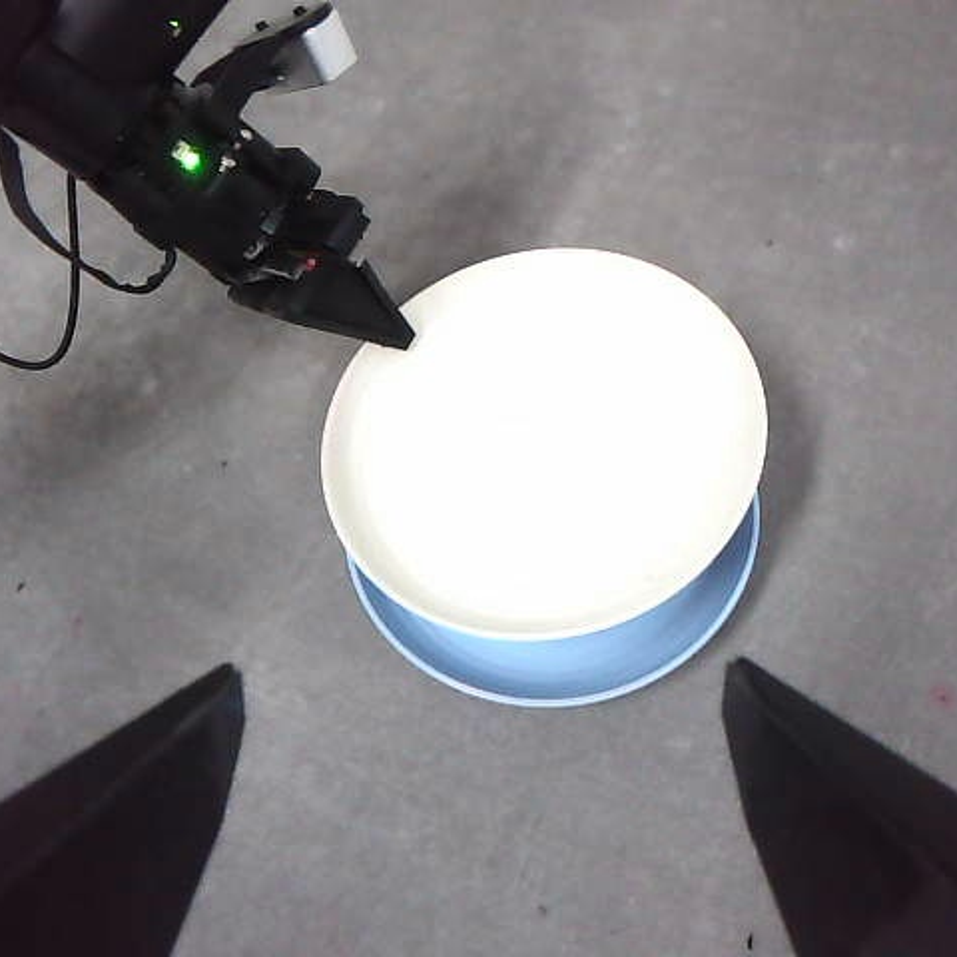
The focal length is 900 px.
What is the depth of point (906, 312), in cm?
49.4
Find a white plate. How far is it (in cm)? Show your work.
Position in the image: (547, 441)
Edge pixels: (323, 444), (764, 444)
Span in pixels = 764 - 323 = 441 px
True span ≈ 20.2 cm
Distance = focal length * true span / span in pixels = 900 * 20.2 / 441 = 41.2 cm
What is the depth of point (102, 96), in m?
0.335
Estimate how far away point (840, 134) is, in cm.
56.8
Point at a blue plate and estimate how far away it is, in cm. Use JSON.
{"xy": [627, 646], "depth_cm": 40.9}
